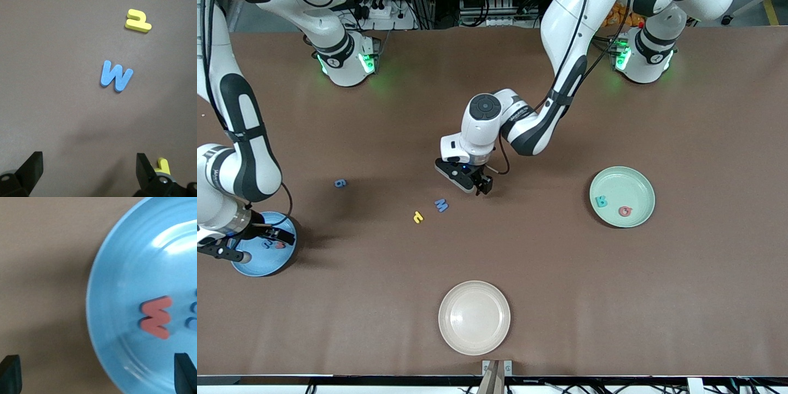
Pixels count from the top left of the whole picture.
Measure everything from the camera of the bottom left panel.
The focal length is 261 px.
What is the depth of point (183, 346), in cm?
21.8
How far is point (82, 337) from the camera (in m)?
0.23
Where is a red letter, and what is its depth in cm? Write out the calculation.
Position in the image: (155, 317)
Endpoints: (154, 335), (157, 299)
Size in the image = √((157 − 154)² + (335 − 299)²) = 36 px
Real size ≈ 3.1 cm
Distance = focal length × real size ÷ size in the image = 261 × 3.1 ÷ 36 = 22.5 cm
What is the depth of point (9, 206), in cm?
22.1
